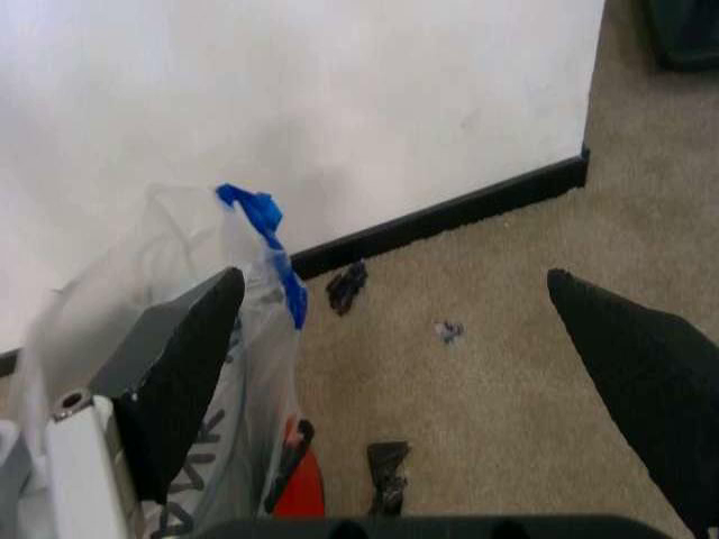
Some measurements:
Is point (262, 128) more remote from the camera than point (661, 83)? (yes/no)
no
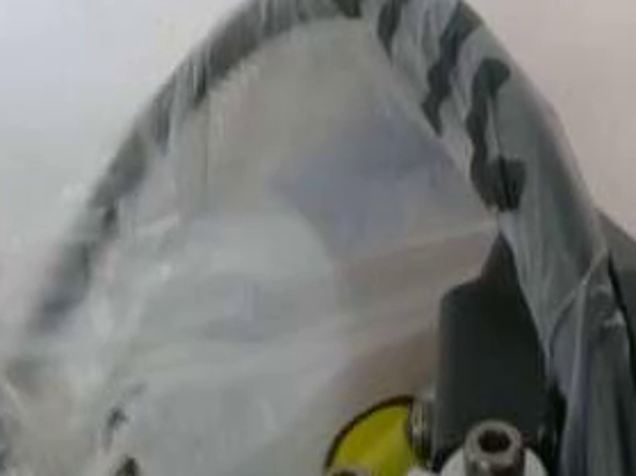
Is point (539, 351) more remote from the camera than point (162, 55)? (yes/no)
no
